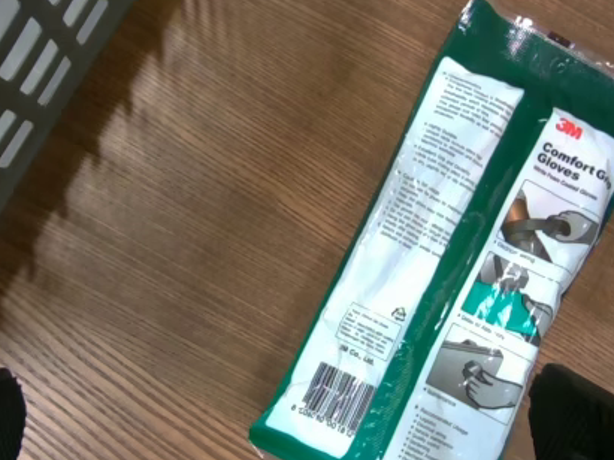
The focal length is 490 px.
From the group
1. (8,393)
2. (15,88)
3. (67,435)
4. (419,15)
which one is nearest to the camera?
(8,393)

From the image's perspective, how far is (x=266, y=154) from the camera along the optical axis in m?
0.290

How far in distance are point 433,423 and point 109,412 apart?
0.185 m

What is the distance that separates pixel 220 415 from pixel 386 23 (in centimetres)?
25.7

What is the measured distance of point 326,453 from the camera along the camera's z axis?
0.270 m

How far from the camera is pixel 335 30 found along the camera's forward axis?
0.298m

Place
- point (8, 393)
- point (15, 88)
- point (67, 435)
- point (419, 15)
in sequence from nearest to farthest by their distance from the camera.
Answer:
1. point (8, 393)
2. point (15, 88)
3. point (67, 435)
4. point (419, 15)

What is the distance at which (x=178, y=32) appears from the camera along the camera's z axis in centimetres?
28.8

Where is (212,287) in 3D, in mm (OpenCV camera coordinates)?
(-56, 34, 283)

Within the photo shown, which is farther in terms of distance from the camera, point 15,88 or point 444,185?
point 444,185

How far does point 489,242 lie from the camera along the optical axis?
0.287m

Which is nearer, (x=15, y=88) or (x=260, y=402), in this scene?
(x=15, y=88)

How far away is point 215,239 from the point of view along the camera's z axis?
0.284m

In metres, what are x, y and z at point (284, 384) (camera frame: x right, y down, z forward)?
(-0.013, 0.085, 0.268)

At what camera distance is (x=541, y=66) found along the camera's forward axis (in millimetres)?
300

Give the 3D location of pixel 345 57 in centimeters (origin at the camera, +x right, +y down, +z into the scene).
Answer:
(2.3, -10.6, 29.8)

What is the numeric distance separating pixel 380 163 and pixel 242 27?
4.64 inches

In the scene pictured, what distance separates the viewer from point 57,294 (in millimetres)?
274

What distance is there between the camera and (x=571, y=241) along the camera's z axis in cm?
29.0

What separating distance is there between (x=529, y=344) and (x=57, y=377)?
0.271m

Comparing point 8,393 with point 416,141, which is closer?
point 8,393

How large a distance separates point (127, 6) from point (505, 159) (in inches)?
9.34

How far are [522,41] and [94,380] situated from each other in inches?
12.84
